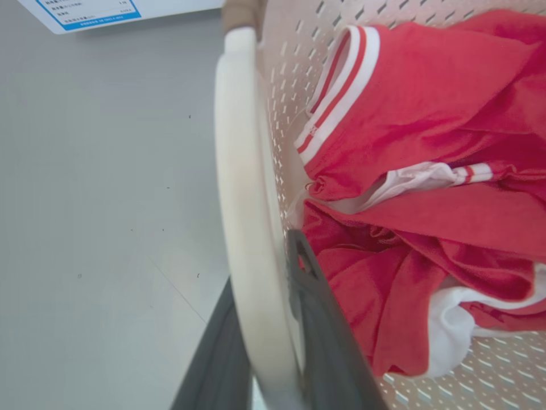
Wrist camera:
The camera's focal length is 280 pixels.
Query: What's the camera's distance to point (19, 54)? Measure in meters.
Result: roughly 0.241 meters
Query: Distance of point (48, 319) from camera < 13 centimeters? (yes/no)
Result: no
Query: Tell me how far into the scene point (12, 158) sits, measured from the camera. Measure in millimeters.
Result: roughly 235 millimeters
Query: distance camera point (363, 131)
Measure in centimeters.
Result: roughly 14.8 centimeters
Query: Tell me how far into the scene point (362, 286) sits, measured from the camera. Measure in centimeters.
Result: roughly 14.8 centimeters
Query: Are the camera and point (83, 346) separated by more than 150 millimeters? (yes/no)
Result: yes
